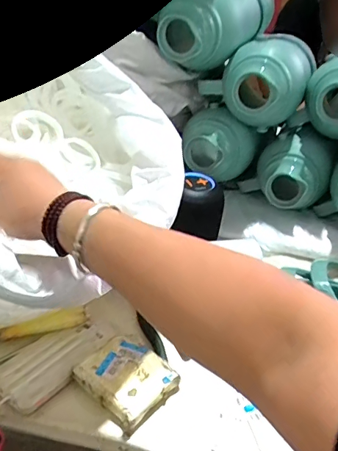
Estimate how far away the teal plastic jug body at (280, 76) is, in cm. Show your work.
Opposite edges: (263, 35), (263, 129)
Real span ≈ 17.9 cm
Span in pixels = 129 - 35 = 94 px
Focal length ≈ 430 px
Depth = focal length × real span / span in pixels = 430 × 17.9 / 94 = 81.9 cm
